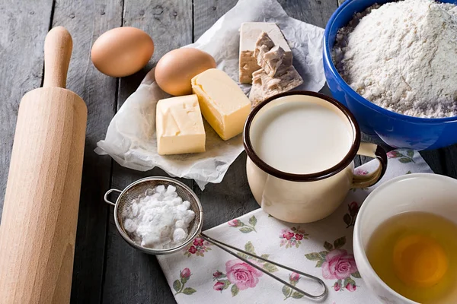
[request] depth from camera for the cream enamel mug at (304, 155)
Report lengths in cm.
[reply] 61.2 centimetres
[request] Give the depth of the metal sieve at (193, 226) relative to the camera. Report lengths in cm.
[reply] 64.2 centimetres
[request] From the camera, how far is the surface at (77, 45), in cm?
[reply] 78.7 centimetres
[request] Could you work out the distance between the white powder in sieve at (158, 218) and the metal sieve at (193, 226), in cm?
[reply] 3.0 centimetres
